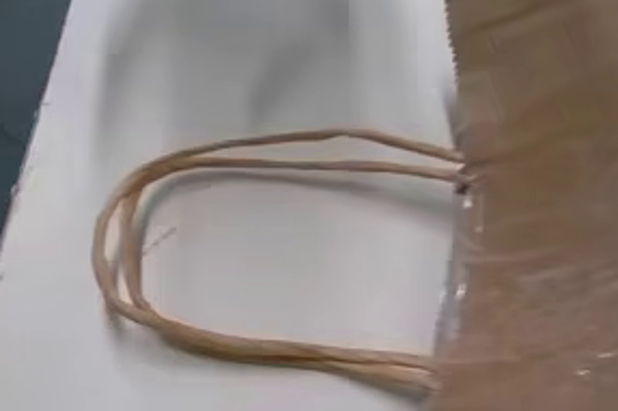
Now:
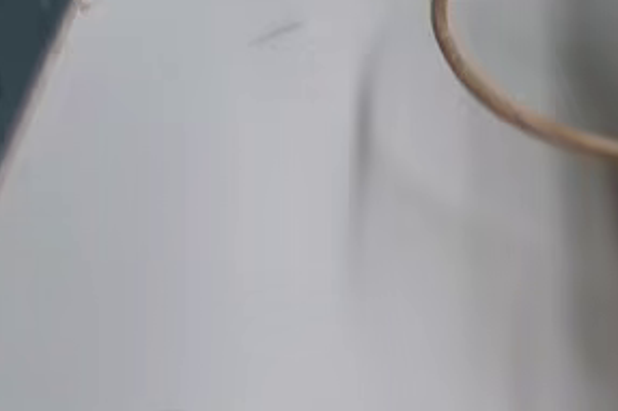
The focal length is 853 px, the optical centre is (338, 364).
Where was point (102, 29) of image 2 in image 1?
[8, 294]
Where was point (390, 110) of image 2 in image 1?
[256, 275]
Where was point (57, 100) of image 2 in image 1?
out of view
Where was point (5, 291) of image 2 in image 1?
out of view
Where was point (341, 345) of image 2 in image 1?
out of view
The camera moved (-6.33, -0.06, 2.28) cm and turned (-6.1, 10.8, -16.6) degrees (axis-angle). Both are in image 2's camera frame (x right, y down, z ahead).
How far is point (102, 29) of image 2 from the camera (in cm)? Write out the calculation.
In image 1: (8, 294)
Lens distortion: small
With the camera's turn undone = (8, 294) rotated by (6.1, -10.8, 16.6) degrees = (-148, 63)
Shift in x = -148 - 102 = -250 px
Pixels from centre = -148 - 338 = -486 px
Depth = (focal length · move right - pixels from centre · move ahead) / shift = (853 · (-6.33) - (-486) · 2.28) / (-250) = (-5399.49 - (-1108.08)) / (-250) = -4291.41 / (-250) = 17.2 cm
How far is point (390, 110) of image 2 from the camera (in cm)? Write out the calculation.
In image 1: (256, 275)
Lens distortion: small
With the camera's turn undone = (256, 275) rotated by (6.1, -10.8, 16.6) degrees = (132, 133)
Shift in x = 132 - 390 = -258 px
Pixels from centre = 132 - 338 = -206 px
Depth = (focal length · move right - pixels from centre · move ahead) / shift = (853 · (-6.33) - (-206) · 2.28) / (-258) = (-5399.49 - (-469.68)) / (-258) = -4929.81 / (-258) = 19.1 cm
